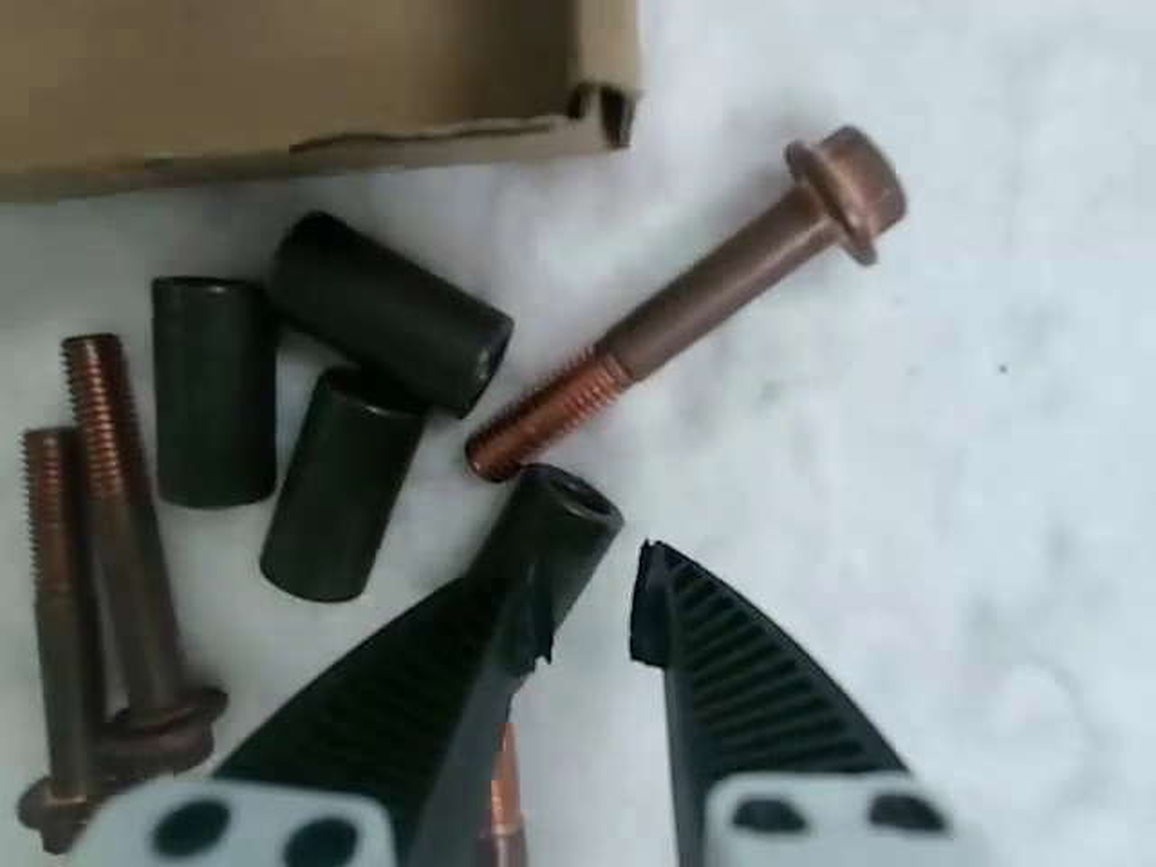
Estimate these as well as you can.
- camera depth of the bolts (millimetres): 123
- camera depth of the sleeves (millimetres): 121
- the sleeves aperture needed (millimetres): 17
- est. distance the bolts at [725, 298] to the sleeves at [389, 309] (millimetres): 50
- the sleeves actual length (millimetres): 36
